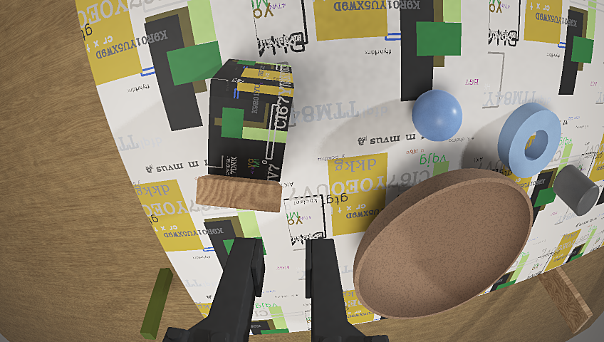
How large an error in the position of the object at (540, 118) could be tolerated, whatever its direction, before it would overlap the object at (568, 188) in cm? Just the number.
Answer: 6
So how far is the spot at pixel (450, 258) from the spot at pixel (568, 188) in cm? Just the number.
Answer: 16
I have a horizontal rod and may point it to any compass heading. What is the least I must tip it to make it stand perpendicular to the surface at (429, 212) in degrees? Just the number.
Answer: 90
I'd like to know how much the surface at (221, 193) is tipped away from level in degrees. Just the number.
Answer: 30
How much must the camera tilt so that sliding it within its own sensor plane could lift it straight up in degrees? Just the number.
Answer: 58
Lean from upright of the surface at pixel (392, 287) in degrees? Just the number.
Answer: 46
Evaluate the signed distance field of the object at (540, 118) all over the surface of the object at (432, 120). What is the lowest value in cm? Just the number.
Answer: 7
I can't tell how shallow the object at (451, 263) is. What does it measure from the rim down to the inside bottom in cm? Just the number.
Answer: 5
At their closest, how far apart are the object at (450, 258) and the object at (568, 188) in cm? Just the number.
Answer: 8
